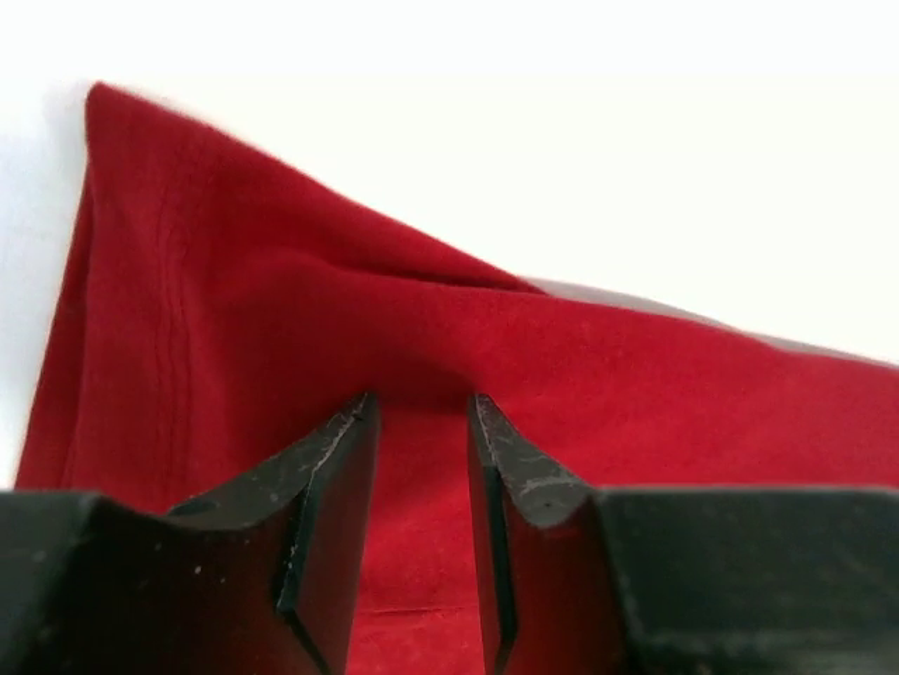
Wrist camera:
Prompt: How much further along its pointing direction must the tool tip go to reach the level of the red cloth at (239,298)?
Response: 0.9 cm

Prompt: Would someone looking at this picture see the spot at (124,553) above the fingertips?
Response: no

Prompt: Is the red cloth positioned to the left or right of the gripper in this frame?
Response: left

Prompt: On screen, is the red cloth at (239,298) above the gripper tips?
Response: yes

